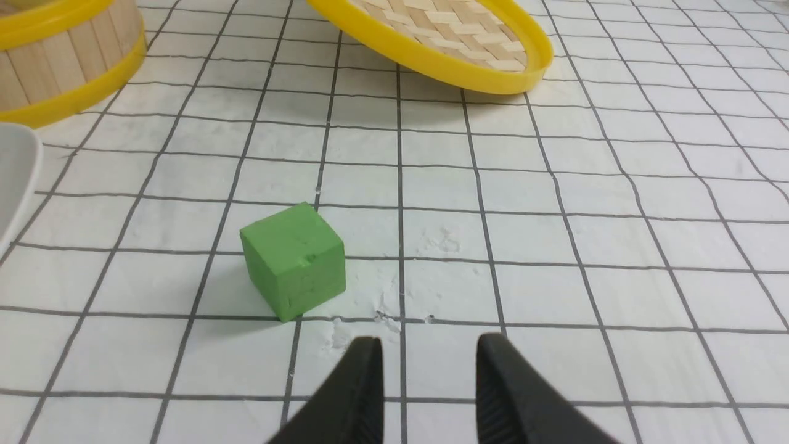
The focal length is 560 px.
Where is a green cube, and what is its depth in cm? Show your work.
Location: (292, 262)
Endpoints: (273, 214), (319, 304)
Size in the image = √((319 - 273)² + (304 - 214)²) = 101 px
Real size ≈ 4.7 cm
Distance from the camera = focal length · real size / size in the image = 560 · 4.7 / 101 = 26.1 cm
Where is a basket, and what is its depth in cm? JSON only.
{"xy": [62, 56], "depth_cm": 34.2}
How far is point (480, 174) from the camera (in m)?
0.344
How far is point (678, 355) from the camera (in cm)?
25.9
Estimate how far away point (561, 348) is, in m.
0.258
